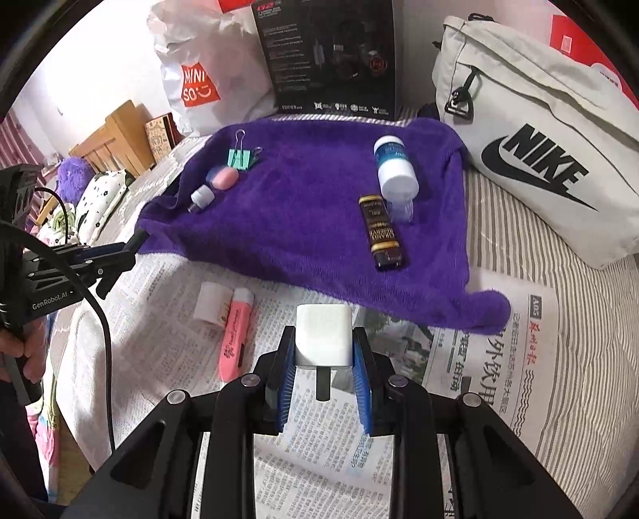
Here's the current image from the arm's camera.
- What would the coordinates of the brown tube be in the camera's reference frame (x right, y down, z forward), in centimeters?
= (4.8, -2.0, 19.1)
